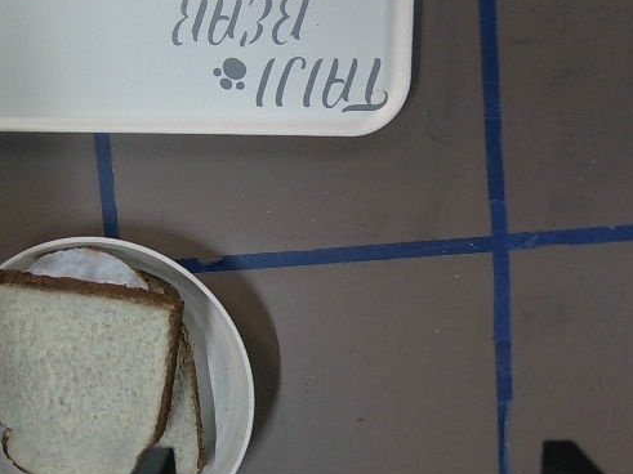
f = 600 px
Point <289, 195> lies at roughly 37.6 centimetres from the camera.
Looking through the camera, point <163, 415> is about 35.8 centimetres away.
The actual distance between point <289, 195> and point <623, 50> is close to 21.6 centimetres.
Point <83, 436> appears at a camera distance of 36.5 centimetres.
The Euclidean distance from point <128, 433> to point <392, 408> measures 16.5 centimetres.
